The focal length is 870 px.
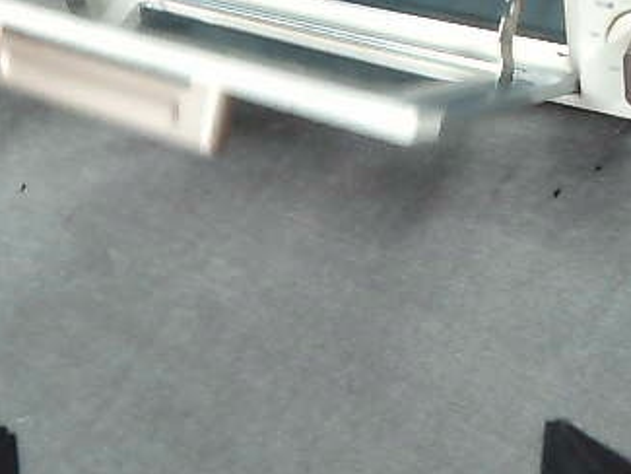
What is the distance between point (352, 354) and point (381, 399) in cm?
2.6

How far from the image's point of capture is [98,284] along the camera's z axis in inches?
18.17

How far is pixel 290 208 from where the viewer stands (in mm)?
450

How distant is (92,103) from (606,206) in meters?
0.231

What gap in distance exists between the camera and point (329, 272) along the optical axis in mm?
425

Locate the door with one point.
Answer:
(282, 70)

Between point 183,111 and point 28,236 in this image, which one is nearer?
point 183,111

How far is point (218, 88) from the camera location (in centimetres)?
32.3

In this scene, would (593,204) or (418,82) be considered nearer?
(593,204)

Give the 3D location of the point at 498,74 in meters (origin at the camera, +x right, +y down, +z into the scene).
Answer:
(0.085, -0.076, 0.415)

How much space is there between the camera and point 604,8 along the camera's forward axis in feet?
1.123

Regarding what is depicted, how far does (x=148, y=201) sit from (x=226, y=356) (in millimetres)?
112

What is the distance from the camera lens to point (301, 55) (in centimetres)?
50.0

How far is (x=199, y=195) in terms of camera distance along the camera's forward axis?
0.472 meters

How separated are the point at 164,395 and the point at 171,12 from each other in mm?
249

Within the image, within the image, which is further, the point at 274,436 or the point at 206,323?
the point at 206,323

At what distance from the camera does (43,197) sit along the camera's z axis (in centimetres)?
50.5

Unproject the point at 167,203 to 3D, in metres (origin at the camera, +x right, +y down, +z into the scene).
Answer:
(-0.081, -0.019, 0.476)
